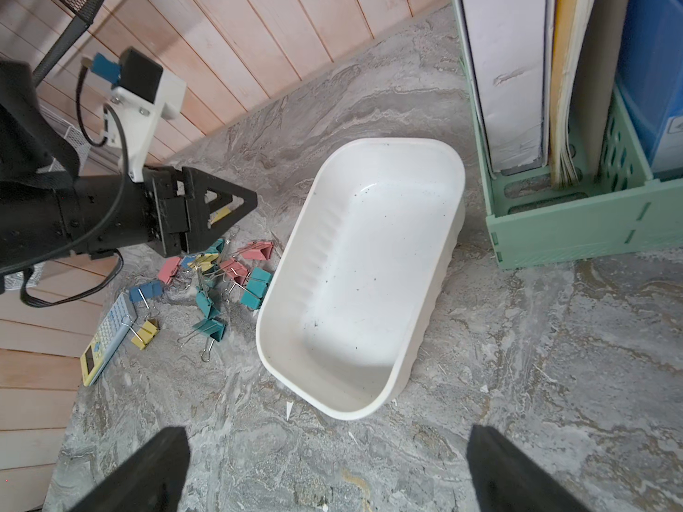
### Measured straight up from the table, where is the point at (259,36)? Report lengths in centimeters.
7.8 cm

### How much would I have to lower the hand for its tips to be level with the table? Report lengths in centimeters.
21.5 cm

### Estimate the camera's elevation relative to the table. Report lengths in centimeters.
30.7 cm

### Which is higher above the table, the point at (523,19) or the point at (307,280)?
the point at (523,19)

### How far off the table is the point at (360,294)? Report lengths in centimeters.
0.0 cm

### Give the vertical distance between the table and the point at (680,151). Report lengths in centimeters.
8.3 cm

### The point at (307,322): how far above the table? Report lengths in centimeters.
0.0 cm

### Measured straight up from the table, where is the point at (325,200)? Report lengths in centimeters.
4.3 cm

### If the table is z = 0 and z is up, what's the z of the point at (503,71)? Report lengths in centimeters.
12.7 cm

